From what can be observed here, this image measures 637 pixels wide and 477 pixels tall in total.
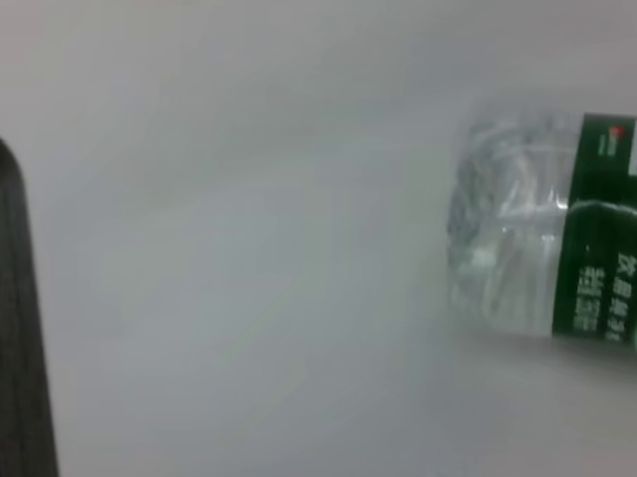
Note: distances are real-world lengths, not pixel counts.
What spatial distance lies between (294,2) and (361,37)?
3.3 centimetres

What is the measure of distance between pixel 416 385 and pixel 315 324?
3.9cm

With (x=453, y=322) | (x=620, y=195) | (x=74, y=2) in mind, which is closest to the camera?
(x=620, y=195)

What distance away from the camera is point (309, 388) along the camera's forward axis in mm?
265

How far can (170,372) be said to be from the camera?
0.280 metres

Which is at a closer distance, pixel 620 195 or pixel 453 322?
pixel 620 195

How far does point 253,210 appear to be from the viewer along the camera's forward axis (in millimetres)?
294

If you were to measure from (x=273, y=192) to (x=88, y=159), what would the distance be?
0.247 feet

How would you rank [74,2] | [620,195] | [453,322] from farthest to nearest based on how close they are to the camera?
1. [74,2]
2. [453,322]
3. [620,195]

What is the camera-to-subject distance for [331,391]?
26.3 cm

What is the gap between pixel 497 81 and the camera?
0.286 m

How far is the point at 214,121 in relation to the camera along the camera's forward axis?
0.312 meters

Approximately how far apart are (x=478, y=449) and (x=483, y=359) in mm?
26

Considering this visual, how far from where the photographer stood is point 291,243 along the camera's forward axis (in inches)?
11.25

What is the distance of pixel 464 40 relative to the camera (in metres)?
0.295

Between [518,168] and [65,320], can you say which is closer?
[518,168]

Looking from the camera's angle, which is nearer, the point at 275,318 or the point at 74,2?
the point at 275,318

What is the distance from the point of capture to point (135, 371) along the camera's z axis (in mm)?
283

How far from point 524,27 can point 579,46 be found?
2.0 cm

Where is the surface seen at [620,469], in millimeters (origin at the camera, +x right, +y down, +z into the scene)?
(81, 62, 230)

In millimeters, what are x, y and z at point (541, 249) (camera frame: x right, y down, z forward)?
(54, 3, 207)

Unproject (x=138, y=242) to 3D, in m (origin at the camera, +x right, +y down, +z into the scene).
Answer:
(-0.063, 0.001, 0.302)

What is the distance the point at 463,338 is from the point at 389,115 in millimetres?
83
